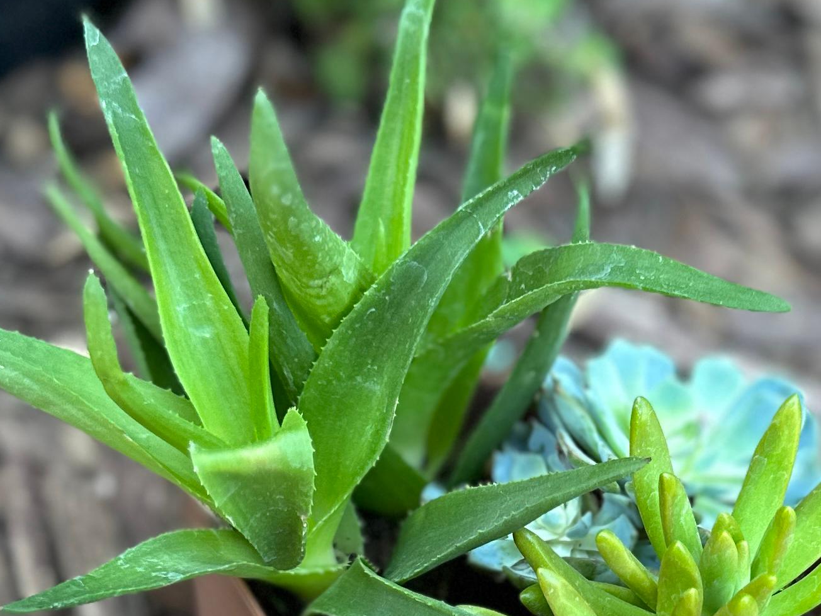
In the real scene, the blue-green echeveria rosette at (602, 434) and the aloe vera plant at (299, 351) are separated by 7 cm, point to point.
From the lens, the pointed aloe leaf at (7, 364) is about 40 cm away.
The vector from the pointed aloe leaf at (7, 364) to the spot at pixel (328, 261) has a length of 7 cm.
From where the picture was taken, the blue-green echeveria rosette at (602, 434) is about 44 cm away.
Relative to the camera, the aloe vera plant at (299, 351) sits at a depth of 42 cm.
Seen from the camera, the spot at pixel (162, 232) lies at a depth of 40 cm.
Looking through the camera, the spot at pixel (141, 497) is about 60 cm away.
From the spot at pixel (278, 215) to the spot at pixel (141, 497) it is 22 cm.
